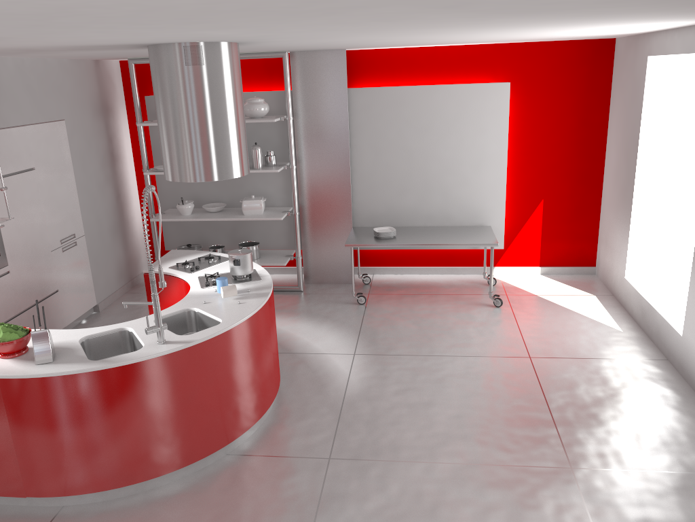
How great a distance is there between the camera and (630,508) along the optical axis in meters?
3.34

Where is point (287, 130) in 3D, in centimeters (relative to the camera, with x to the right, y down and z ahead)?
(-63, -138, 635)

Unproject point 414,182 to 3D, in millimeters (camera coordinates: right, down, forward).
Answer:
(743, -871, 6688)

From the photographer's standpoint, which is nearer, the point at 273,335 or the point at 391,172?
the point at 273,335

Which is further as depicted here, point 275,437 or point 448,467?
point 275,437

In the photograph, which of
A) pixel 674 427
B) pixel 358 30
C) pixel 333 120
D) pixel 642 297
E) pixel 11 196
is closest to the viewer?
pixel 358 30

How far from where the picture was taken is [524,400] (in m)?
4.46

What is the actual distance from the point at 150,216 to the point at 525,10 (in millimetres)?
5118

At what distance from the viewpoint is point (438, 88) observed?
6360 millimetres

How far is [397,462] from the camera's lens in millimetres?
3811

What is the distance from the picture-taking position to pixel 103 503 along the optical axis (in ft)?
11.6

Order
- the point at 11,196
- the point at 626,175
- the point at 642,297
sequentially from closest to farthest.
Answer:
1. the point at 11,196
2. the point at 642,297
3. the point at 626,175

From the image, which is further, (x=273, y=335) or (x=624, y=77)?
(x=624, y=77)

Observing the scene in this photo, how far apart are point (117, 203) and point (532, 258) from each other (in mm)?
4869

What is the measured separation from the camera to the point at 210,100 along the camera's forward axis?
4.21 metres

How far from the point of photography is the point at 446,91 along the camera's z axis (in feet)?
20.9

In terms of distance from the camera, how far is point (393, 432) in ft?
13.5

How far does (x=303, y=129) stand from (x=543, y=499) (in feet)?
14.8

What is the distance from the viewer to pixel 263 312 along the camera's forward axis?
4.15m

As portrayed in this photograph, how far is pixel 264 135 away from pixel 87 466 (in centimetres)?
421

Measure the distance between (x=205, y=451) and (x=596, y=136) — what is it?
5.25 metres

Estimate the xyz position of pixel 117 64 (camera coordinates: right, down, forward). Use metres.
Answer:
(-2.65, -2.25, 6.92)

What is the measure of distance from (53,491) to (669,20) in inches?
187
